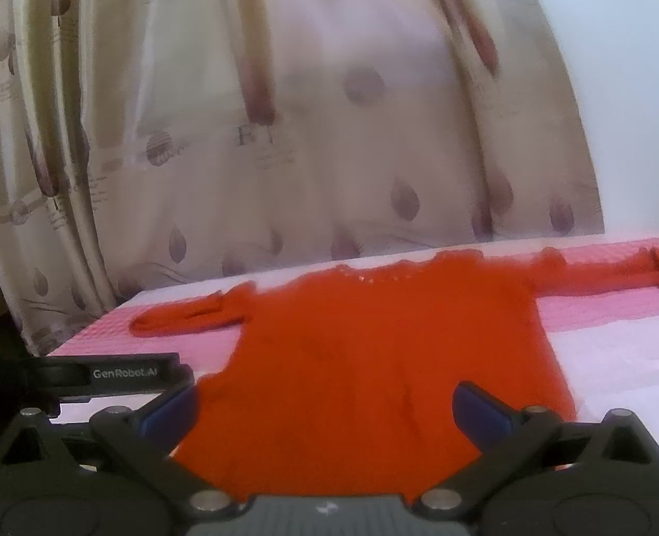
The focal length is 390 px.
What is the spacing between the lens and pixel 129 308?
78.5 centimetres

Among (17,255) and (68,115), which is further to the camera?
(17,255)

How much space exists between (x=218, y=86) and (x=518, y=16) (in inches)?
22.71

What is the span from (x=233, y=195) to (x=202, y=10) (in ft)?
1.316

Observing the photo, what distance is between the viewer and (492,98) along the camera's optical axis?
58.0 cm

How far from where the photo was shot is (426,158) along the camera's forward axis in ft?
2.209

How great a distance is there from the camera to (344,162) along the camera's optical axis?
70.5 centimetres

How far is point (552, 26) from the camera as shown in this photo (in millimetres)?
533

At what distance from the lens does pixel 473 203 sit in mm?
680

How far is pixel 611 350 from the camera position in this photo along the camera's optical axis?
0.340 metres

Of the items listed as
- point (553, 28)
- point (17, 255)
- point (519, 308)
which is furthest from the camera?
point (17, 255)

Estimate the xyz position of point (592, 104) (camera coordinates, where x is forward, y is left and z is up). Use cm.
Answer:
(56.8, -48.8, 31.3)

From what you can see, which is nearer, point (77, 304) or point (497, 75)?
point (497, 75)

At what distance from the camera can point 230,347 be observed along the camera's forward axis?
0.529 meters

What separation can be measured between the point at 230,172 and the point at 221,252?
6.90 inches

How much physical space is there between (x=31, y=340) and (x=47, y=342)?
5.6cm

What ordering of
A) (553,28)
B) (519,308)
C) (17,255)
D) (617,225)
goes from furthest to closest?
1. (17,255)
2. (617,225)
3. (553,28)
4. (519,308)

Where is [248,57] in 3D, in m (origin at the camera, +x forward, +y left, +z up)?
(0.611, 0.140, 0.372)

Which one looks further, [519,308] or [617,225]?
[617,225]

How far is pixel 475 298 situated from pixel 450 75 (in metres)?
0.397

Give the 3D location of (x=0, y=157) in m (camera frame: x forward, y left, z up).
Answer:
(0.829, 0.972, 0.349)

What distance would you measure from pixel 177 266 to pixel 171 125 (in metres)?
0.318

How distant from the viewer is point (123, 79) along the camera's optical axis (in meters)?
0.697
